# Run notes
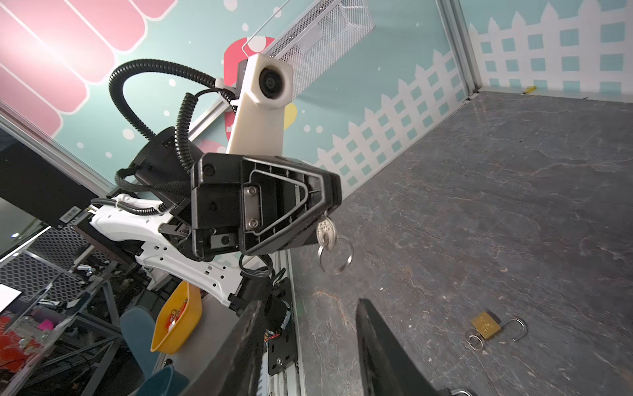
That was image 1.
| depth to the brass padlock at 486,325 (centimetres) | 29 |
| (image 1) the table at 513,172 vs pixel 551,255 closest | pixel 551,255 |
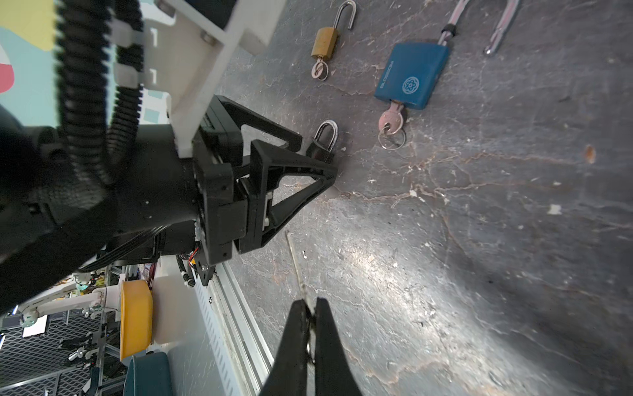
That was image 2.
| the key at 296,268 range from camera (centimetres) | 21 |
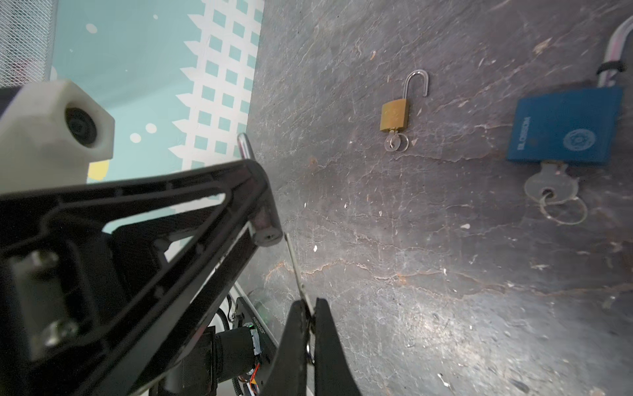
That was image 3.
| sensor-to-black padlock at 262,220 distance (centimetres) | 9 |
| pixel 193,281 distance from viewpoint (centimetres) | 7 |
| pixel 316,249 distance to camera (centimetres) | 29 |
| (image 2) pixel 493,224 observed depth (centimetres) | 12 |
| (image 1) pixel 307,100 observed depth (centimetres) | 63 |
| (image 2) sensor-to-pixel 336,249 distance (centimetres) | 19 |
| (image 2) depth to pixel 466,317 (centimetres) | 12 |
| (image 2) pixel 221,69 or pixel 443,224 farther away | pixel 443,224 |
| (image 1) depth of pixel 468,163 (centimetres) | 49 |
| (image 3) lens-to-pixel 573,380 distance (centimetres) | 11 |
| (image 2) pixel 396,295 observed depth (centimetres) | 15 |
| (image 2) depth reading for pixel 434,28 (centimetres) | 15 |
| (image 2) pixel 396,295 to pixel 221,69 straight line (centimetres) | 16 |
